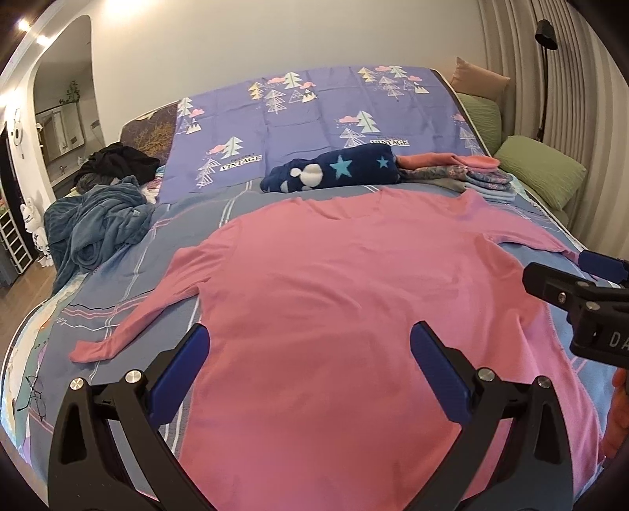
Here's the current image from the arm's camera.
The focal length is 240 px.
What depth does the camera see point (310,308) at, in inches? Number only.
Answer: 9.4
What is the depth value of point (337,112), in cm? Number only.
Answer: 93.1
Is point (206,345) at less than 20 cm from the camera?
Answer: yes
